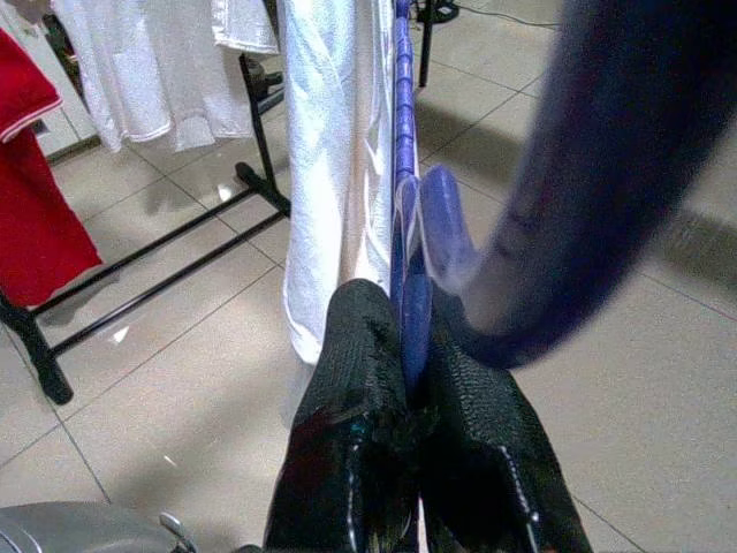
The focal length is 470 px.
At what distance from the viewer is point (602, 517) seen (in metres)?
0.734

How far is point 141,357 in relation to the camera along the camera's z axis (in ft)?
3.105

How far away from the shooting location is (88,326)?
1015 mm

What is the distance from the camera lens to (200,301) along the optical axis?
1.029 m

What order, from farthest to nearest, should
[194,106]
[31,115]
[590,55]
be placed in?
[194,106]
[31,115]
[590,55]

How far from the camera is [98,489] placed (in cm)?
79.5

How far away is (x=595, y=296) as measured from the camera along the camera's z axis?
64 mm

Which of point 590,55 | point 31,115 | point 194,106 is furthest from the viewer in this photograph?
point 194,106

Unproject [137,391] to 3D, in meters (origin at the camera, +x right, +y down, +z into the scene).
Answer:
(-0.445, 0.226, 0.900)

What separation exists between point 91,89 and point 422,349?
109.0cm

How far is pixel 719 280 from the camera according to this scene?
0.988 m

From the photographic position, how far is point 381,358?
0.222 ft

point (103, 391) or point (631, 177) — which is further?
point (103, 391)

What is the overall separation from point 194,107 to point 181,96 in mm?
33

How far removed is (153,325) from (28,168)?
0.371 meters

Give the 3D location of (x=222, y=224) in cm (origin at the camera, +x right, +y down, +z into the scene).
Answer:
(-37.5, -12.7, 120.4)

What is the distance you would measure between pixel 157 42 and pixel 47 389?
70.5cm

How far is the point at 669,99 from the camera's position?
0.165ft

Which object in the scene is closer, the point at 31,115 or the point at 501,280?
the point at 501,280

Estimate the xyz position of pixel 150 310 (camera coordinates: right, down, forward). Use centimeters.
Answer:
(-47.8, 8.1, 102.4)

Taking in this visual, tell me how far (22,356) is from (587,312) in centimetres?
119.5

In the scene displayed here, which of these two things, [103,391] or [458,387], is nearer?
[458,387]

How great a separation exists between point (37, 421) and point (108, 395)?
13.3 cm
